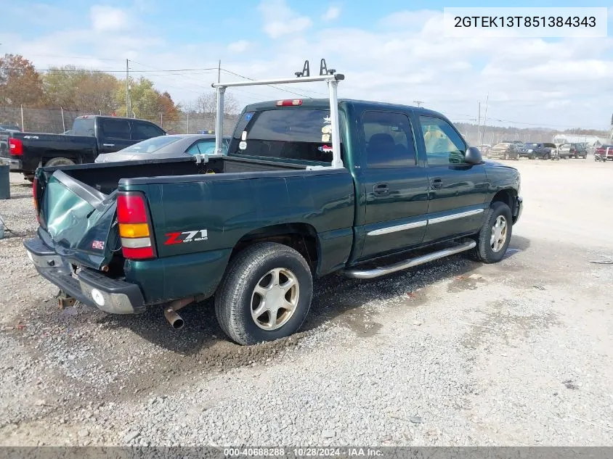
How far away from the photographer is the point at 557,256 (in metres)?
6.94

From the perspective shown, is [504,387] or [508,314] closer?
[504,387]

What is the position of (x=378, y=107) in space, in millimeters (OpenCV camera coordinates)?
(674, -1150, 4425)

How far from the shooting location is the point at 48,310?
4.06 metres

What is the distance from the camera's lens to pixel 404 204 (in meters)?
4.48

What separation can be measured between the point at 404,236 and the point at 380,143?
94 centimetres

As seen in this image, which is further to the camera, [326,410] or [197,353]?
[197,353]

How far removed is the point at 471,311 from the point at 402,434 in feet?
7.17

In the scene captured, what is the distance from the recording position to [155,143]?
876cm

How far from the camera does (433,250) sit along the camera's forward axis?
672cm

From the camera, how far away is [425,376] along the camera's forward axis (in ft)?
10.8

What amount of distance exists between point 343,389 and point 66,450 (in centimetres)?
162

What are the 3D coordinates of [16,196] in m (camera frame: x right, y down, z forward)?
(-6.14, -0.69, 9.95)

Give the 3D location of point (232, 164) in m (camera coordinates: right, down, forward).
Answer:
(-0.80, -0.71, 5.10)

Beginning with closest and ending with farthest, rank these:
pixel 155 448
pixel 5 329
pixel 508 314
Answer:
1. pixel 155 448
2. pixel 5 329
3. pixel 508 314

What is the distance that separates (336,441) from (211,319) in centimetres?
183

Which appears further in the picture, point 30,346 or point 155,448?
point 30,346

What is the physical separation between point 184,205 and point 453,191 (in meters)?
3.18

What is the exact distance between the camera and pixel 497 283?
5.47 meters

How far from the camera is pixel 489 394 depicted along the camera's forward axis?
311 centimetres

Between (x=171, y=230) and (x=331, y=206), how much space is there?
1.37 metres

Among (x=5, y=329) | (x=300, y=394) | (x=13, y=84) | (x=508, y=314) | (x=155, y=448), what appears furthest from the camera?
(x=13, y=84)

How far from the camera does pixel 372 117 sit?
171 inches
